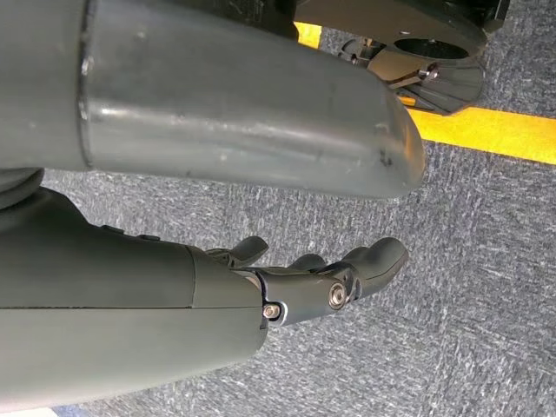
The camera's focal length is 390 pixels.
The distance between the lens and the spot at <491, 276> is 0.465 m.
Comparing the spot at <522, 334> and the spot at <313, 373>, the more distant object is the spot at <313, 373>.
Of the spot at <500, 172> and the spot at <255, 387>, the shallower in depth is the spot at <500, 172>.
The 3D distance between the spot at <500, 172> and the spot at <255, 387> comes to 0.496 m.
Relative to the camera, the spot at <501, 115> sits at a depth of 0.442 m.
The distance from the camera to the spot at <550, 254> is 0.433 m.
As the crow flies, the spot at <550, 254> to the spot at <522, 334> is 0.103 m.
